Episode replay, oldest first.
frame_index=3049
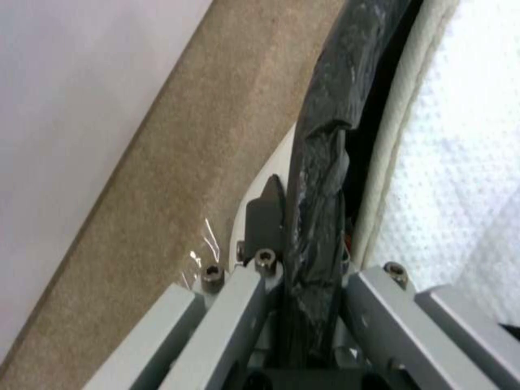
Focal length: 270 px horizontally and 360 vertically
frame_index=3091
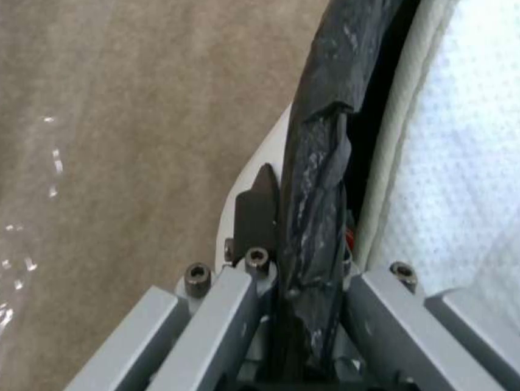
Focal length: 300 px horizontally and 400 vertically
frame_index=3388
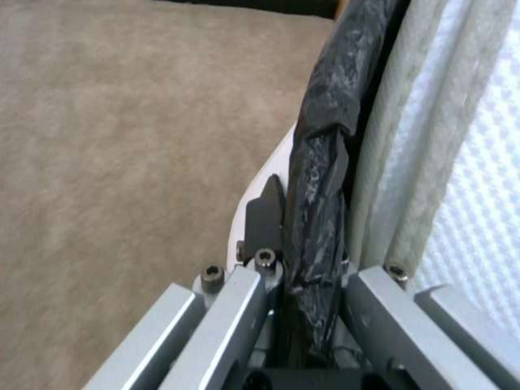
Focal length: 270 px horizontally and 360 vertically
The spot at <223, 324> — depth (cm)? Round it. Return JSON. {"value_cm": 7}
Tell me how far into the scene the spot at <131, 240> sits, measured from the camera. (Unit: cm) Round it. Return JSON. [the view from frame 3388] {"value_cm": 45}
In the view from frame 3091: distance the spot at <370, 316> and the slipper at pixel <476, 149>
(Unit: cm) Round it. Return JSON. {"value_cm": 6}
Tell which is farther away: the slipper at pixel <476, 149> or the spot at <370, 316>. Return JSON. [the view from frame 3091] {"value": "slipper at pixel <476, 149>"}
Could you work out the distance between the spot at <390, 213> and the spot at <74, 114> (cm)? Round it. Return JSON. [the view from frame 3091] {"value_cm": 38}
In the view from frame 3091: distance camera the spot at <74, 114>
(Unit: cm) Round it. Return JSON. {"value_cm": 36}
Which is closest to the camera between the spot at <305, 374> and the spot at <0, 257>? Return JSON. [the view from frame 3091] {"value": "spot at <305, 374>"}
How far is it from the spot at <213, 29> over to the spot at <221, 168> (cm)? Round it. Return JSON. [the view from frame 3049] {"value_cm": 25}
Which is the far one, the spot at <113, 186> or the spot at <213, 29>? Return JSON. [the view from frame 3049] {"value": "spot at <213, 29>"}
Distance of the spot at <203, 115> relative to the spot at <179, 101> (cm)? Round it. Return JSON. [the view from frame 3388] {"value_cm": 6}
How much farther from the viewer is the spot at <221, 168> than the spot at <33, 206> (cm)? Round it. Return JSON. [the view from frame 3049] {"value_cm": 14}
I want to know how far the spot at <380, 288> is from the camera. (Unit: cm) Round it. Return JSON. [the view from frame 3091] {"value_cm": 8}
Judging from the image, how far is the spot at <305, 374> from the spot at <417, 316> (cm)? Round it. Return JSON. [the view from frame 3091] {"value_cm": 3}
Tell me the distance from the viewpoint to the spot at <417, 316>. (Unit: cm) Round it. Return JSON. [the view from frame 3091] {"value_cm": 8}
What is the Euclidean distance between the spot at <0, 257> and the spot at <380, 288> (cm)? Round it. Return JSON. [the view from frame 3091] {"value_cm": 38}
